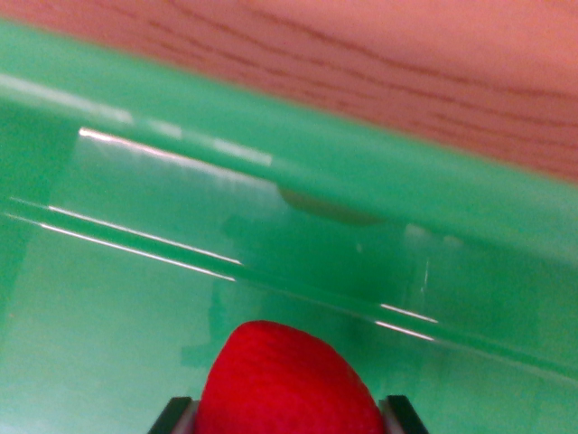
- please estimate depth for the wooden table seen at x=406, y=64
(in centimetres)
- 20.9 centimetres.
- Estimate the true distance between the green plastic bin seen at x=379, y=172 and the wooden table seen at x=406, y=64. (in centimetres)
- 14.4 centimetres.
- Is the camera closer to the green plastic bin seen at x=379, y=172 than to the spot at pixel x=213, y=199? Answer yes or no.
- Yes.
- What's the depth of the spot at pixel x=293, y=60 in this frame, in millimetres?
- 210 millimetres.
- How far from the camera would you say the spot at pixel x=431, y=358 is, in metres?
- 0.199 metres.
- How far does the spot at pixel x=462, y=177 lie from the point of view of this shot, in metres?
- 0.079 metres.
